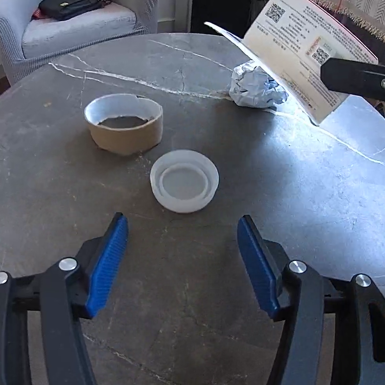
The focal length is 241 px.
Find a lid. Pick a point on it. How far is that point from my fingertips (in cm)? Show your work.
Where the fingertips would meet: pixel (179, 219), depth ≈ 13.1 cm
Lid: pixel (185, 181), depth ≈ 14.6 cm
Forward = object depth - fingertip depth = 14.6 - 13.1 = 1.5 cm
Right of the fingertips ≈ 0.3 cm
Down from the fingertips ≈ -2.0 cm
Distance = √(forward² + right² + down²) = √(1.5² + 0.3² + (-2.0)²) = 2.5 cm
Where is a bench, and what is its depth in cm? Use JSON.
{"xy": [319, 195], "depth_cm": 14.7}
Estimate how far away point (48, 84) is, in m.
0.22
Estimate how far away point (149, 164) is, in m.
0.16
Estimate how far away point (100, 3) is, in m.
0.91
